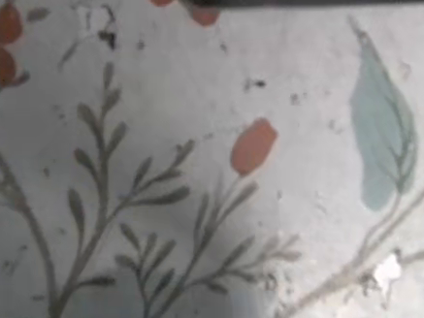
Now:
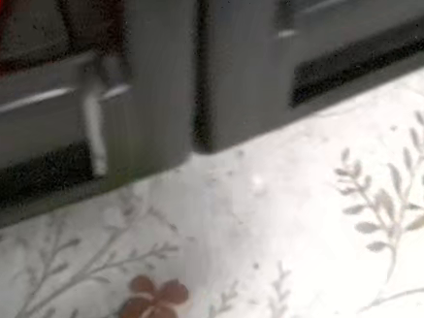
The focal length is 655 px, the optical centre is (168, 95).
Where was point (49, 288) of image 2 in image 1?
out of view
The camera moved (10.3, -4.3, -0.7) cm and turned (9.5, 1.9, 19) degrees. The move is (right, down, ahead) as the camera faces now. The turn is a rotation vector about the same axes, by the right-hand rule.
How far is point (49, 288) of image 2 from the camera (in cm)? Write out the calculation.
In image 1: out of view, so can't triangulate
Depth: about 13.2 cm
